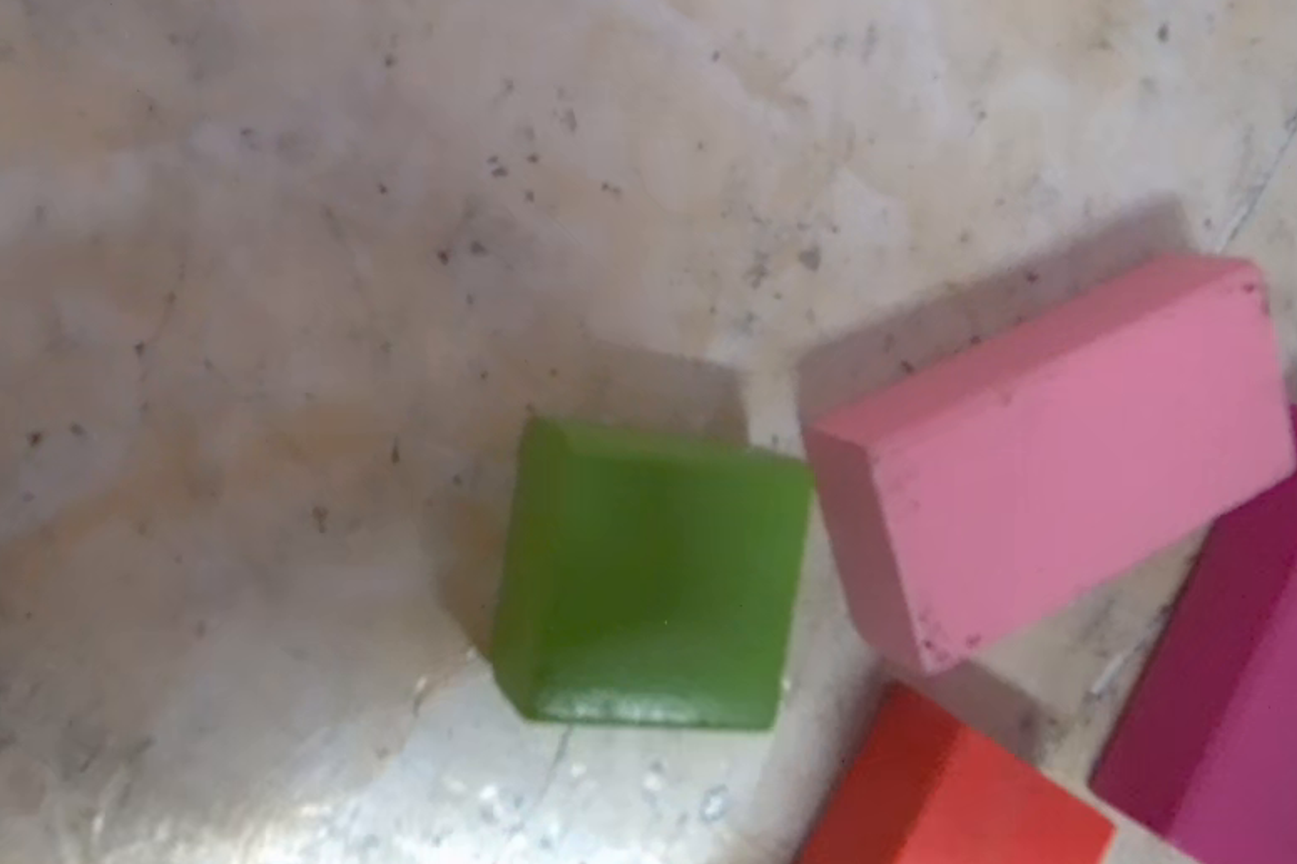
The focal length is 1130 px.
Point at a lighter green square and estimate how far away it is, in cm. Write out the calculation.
Pixel: (649, 574)
Edge pixels: (504, 562), (794, 608)
Size in pixels = √((794 - 504)² + (608 - 562)²) = 294 px
Physical size ≈ 3.3 cm
Depth = focal length × physical size / size in pixels = 1130 × 3.3 / 294 = 12.7 cm
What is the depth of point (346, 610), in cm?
12.7
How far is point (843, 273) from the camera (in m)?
0.142
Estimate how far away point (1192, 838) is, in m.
0.149
